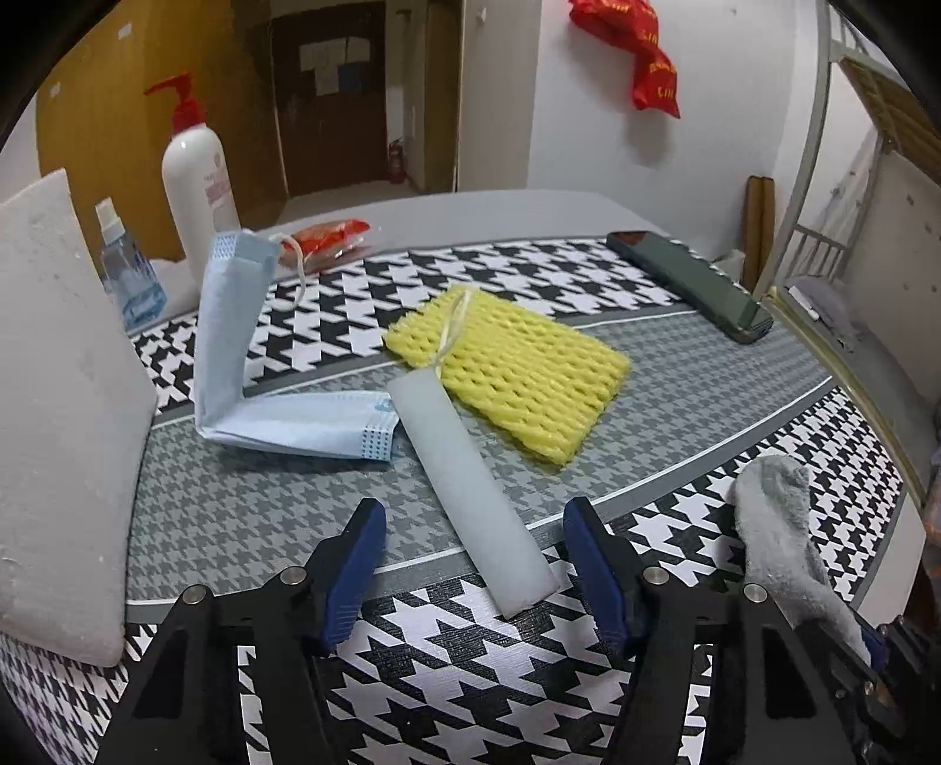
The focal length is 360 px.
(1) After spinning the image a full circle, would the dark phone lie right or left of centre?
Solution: right
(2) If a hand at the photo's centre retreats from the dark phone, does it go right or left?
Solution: left
